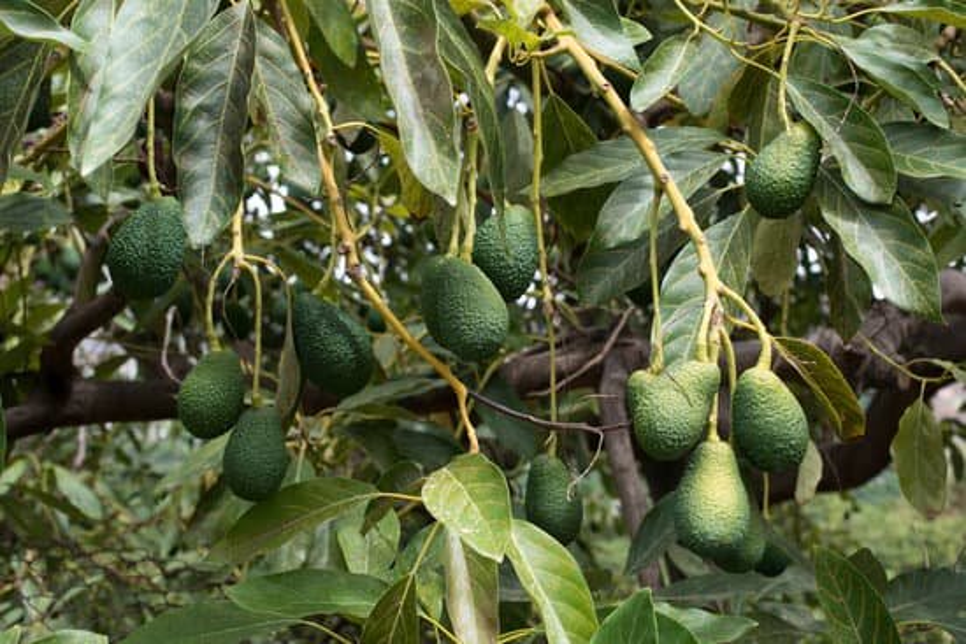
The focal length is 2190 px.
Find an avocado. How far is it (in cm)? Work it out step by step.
Pixel: (712, 502)
Opposite edges: (712, 441), (712, 558)
Apparent size = 558 - 441 = 117 px
True size ≈ 9.7 cm
Depth = focal length × true size / apparent size = 2190 × 9.7 / 117 = 181.6 cm
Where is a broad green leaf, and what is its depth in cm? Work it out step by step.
Pixel: (285, 109)
Opposite edges: (262, 21), (309, 192)
Apparent size = √((309 - 262)² + (192 - 21)²) = 177 px
True size ≈ 15.3 cm
Depth = focal length × true size / apparent size = 2190 × 15.3 / 177 = 189.3 cm
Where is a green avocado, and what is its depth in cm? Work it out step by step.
Pixel: (462, 309)
Opposite edges: (432, 258), (490, 357)
Apparent size = √((490 - 432)² + (357 - 258)²) = 115 px
True size ≈ 9.7 cm
Depth = focal length × true size / apparent size = 2190 × 9.7 / 115 = 184.7 cm
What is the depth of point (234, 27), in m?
1.831
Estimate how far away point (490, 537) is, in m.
1.749
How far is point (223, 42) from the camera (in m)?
1.823
